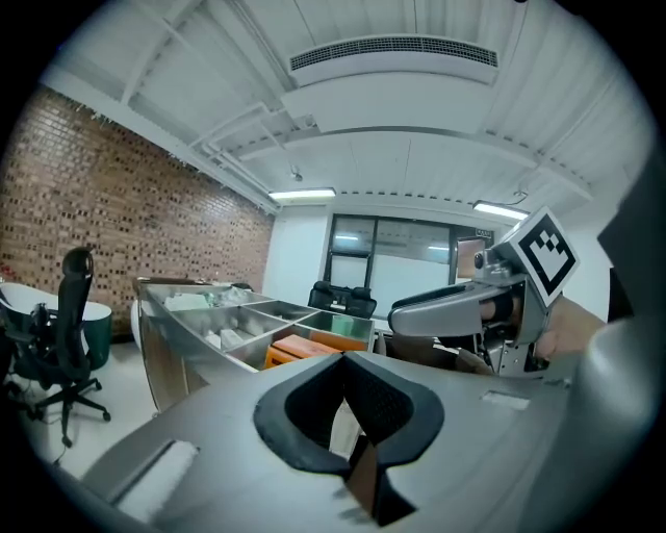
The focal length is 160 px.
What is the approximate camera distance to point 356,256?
3.158 metres

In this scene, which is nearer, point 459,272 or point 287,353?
point 287,353

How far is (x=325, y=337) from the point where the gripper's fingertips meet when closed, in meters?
0.281

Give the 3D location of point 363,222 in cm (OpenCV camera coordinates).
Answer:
(59.7, -94.7, 318.3)

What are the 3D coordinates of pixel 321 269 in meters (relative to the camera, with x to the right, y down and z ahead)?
(-0.277, 0.034, 3.058)

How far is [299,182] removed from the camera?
2682 millimetres

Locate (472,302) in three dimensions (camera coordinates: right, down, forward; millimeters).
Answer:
(103, 26, 94)

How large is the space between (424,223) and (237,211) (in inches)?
142.02

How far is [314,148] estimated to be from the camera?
179.8 cm

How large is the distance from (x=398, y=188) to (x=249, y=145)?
2.462m

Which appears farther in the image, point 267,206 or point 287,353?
point 267,206

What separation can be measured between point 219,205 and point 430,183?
341.6cm

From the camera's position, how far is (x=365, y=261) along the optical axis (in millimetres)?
3116

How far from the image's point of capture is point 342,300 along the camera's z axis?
2944 millimetres

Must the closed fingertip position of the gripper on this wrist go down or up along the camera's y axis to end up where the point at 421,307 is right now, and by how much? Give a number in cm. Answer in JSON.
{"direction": "up", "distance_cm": 2.1}

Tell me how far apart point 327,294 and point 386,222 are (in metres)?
1.940

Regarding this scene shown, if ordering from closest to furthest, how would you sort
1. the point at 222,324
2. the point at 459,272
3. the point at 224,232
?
the point at 222,324, the point at 224,232, the point at 459,272

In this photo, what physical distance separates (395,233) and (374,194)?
901 mm

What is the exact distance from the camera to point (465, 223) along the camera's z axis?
2474 mm

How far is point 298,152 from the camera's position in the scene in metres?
1.890

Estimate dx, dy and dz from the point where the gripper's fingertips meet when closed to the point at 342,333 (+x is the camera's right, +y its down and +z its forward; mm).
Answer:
(15, 141, 329)

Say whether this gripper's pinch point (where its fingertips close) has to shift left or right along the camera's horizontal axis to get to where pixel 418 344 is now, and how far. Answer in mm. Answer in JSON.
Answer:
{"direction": "right", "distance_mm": 281}

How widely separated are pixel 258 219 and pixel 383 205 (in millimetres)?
2502

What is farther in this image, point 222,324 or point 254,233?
point 254,233

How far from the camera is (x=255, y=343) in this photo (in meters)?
0.254

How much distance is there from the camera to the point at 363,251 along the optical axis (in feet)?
10.242

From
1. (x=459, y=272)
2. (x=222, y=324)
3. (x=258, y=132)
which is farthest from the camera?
(x=459, y=272)
